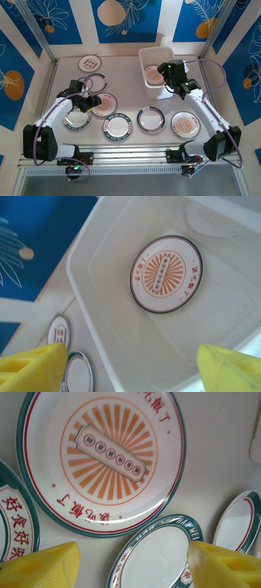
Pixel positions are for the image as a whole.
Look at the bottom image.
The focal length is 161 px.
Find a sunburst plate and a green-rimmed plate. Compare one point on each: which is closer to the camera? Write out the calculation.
Sunburst plate: pixel (102, 457), depth ≈ 16.4 cm
Green-rimmed plate: pixel (159, 555), depth ≈ 25.1 cm
Compare the depths: 16.4 < 25.1
Closer: sunburst plate
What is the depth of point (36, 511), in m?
0.136
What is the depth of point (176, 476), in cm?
20.9
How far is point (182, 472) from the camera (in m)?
0.209
